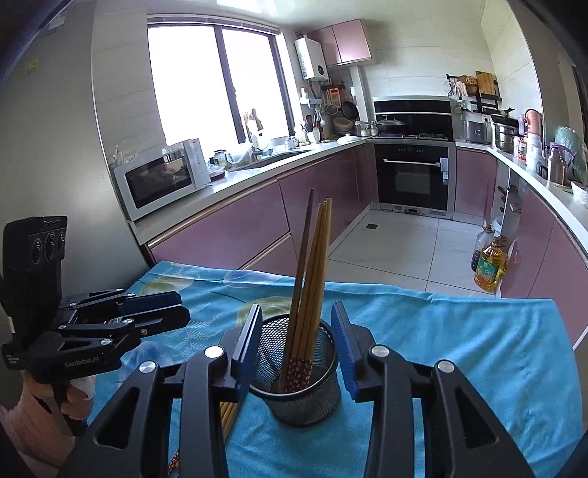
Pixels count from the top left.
What's the depth to the point at (x=422, y=282) in meters? Reply in plain English.
1.32 m from the camera.
Find the distance between the point at (x=359, y=107) and the point at (x=407, y=170). (in meters) Reply in plain English.
approx 1.05 m
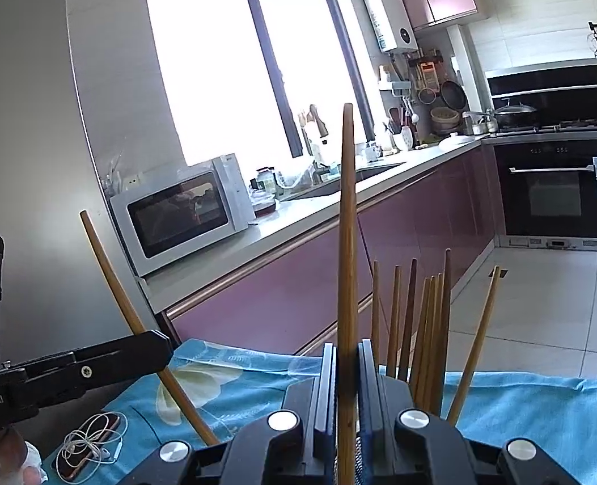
What's the depth to the point at (x=292, y=168) in meters? Reply in plain English.
1.70 m from the camera.
Find the distance between the point at (x=430, y=366) and the point at (x=139, y=53). (in meters) Reply in plain English.
approx 1.56 m
